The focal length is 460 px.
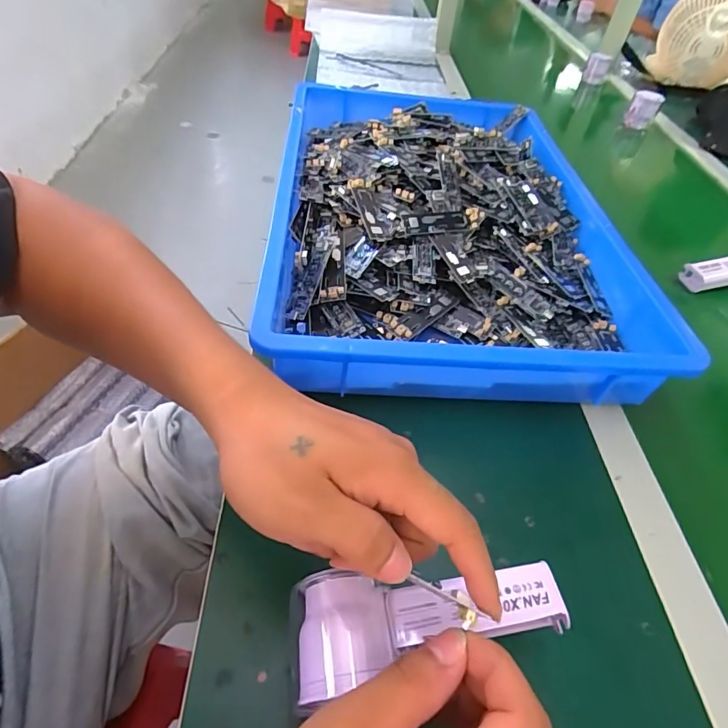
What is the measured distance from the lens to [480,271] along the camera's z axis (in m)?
0.475

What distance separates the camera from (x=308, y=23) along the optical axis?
3.745 ft

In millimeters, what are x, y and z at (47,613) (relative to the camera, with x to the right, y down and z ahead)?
(-248, 195, 374)

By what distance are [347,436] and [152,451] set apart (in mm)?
308

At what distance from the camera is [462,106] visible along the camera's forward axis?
0.710 meters

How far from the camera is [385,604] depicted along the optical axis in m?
0.256

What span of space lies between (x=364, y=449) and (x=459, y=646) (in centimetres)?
9.5

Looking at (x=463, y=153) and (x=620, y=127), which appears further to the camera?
(x=620, y=127)

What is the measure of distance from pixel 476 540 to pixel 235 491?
113mm

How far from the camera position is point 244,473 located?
0.214 meters

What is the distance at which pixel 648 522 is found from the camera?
1.160 feet

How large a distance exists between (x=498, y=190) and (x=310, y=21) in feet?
3.035

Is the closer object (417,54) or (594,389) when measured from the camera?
(594,389)

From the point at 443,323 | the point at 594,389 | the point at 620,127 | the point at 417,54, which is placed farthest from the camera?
the point at 417,54

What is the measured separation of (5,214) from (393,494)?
308 millimetres

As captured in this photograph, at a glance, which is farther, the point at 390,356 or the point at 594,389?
the point at 594,389

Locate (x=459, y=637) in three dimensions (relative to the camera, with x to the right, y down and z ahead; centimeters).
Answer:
(4.3, 12.3, 21.1)

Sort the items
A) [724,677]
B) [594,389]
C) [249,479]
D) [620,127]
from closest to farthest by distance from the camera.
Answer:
[249,479] → [724,677] → [594,389] → [620,127]

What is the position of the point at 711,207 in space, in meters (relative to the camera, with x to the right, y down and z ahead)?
(0.877, -0.396, 1.137)

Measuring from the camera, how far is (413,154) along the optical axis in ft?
1.890

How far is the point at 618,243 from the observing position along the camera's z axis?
501 mm

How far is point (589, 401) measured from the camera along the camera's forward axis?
0.411 metres

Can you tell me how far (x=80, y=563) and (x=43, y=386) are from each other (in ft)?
2.494
